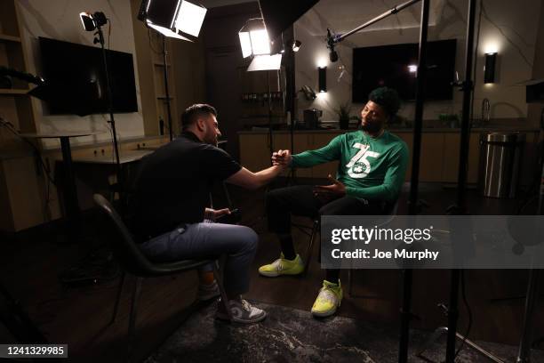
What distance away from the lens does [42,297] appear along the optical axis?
203 cm

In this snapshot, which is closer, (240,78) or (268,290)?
(268,290)

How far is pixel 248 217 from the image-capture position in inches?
138

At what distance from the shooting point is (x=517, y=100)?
4.30 metres

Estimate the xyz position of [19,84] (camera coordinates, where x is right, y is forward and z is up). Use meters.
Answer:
(-2.24, 3.05, 0.86)

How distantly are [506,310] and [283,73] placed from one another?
13.4 feet

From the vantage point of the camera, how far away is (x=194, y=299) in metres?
1.98

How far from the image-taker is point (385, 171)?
203 centimetres

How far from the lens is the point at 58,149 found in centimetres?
321

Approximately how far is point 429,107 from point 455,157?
859mm

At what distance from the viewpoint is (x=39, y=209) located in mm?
3121

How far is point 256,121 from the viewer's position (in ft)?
18.1

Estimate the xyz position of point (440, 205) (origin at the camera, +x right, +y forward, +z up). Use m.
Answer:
(1.81, 3.68, -0.25)

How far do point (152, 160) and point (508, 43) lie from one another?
4.63 meters

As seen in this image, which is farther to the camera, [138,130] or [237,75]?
[237,75]

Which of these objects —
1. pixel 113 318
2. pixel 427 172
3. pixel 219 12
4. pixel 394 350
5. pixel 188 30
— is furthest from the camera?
pixel 219 12

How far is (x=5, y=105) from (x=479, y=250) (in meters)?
4.10

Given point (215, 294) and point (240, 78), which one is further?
point (240, 78)

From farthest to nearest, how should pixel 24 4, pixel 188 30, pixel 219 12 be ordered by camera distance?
pixel 219 12
pixel 24 4
pixel 188 30

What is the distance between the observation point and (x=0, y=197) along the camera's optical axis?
287 centimetres

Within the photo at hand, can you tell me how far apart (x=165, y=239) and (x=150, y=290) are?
77 cm

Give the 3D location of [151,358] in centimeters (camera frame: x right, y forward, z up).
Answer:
(-53, 150, -77)

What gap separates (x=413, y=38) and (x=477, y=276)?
3.44 meters
